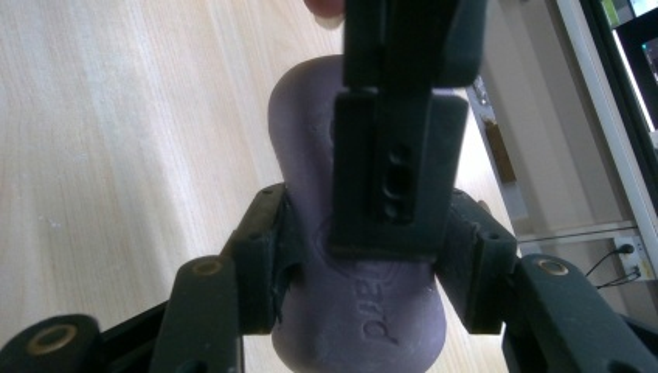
(1) How far is the point at column 405, row 341 away from the point at column 523, row 52 in centimetres?
Solution: 98.2 centimeters.
(2) How far is the point at column 149, row 31 away from the point at column 24, row 292 in centimetres?
Solution: 15.0 centimeters.
(3) How far is the point at column 585, row 268 away from the point at column 407, row 338 in centimetres?
Solution: 99.5 centimeters.
(4) In terms of depth, which comes first from the camera: the point at column 149, row 31 or the point at column 407, row 338?
Solution: The point at column 407, row 338.
